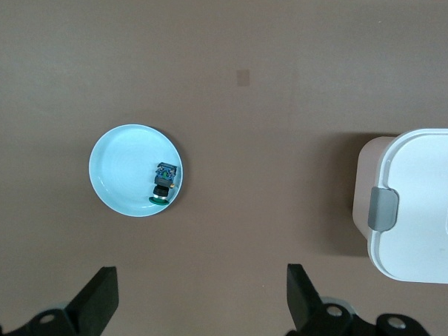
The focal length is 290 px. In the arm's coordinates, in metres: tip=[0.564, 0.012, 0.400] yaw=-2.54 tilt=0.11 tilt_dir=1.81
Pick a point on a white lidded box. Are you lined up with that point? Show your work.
White lidded box: pixel (420, 202)
Where the gripper would land: (225, 154)
Gap right in the image ≈ 0.289 m
Gap up in the image ≈ -0.053 m
Image right, in the arm's axes = (cos(yaw), sin(yaw)) = (cos(-2.54), sin(-2.54)) = (-0.824, -0.566)
Image up, in the arm's axes = (-sin(yaw), cos(yaw)) = (0.566, -0.824)
Move = gap right * image right + gap up * image up = 0.289 * (-0.824, -0.566) + (-0.053) * (0.566, -0.824) = (-0.268, -0.120) m
Target = tip + move = (0.564, 0.012) + (-0.268, -0.120) = (0.296, -0.108) m
Length of the move = sqrt((-0.268)^2 + (-0.120)^2) = 0.294 m
Lined up (within 0.02 m)? 0.294 >= 0.02, so no
